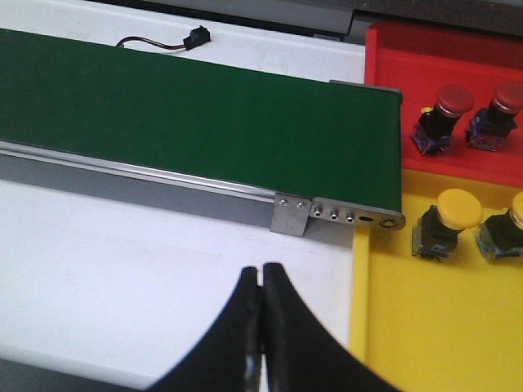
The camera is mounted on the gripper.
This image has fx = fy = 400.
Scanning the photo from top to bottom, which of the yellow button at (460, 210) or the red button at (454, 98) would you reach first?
the red button

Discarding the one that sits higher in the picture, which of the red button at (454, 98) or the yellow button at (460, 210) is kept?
the yellow button

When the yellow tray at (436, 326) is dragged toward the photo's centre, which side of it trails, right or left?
right

